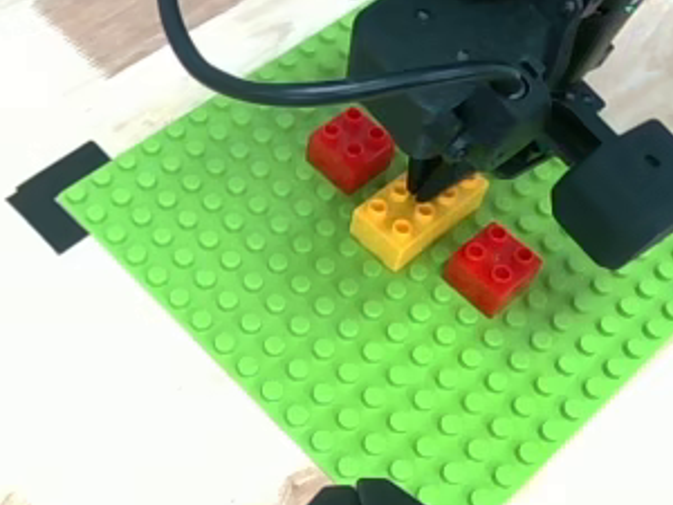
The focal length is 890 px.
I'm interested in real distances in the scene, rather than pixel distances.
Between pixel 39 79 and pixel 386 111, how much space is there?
243 mm

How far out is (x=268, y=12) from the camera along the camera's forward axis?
20.92 inches

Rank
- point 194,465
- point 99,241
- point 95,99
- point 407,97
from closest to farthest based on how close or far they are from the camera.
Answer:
point 407,97, point 194,465, point 99,241, point 95,99

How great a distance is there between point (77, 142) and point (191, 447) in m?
0.18

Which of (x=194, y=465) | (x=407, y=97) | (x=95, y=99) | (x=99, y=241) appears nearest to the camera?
(x=407, y=97)

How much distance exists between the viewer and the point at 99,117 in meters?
0.47

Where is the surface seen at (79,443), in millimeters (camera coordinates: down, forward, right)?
(81, 363, -109)

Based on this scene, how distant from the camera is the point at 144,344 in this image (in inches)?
15.50

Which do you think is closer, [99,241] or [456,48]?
[456,48]

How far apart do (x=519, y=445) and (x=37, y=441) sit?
0.21 metres

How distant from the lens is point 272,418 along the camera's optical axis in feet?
1.25

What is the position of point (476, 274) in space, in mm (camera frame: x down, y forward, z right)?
(11, 416, 64)

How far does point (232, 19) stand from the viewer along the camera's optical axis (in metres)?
0.52

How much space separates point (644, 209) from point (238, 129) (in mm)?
220

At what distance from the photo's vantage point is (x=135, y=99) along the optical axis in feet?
1.57

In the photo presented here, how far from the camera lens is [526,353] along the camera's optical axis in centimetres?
41.2

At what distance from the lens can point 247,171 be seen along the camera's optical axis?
45.9 cm

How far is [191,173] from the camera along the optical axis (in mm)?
454

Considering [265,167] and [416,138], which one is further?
[265,167]

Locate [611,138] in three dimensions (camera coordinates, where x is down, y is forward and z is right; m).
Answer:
(-0.044, 0.365, 0.108)

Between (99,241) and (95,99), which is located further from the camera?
(95,99)

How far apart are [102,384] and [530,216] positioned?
0.748 ft

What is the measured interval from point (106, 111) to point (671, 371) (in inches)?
12.28
